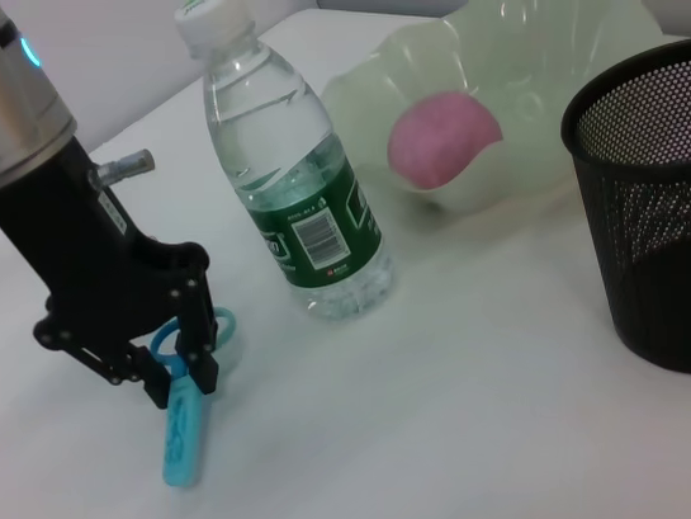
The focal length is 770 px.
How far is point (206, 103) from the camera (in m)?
0.37
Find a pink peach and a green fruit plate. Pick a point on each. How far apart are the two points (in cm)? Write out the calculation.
Pink peach: at (444, 138), depth: about 42.7 cm
Green fruit plate: at (534, 76), depth: about 52.0 cm
Gap in the image plane: about 9.7 cm
Depth gap = 52.0 - 42.7 = 9.3 cm
Total distance = sqrt(gap in the image plane^2 + depth gap^2) = sqrt(9.7^2 + 9.3^2) = 13.4 cm
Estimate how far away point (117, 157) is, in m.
0.77
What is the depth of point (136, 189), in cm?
69.0
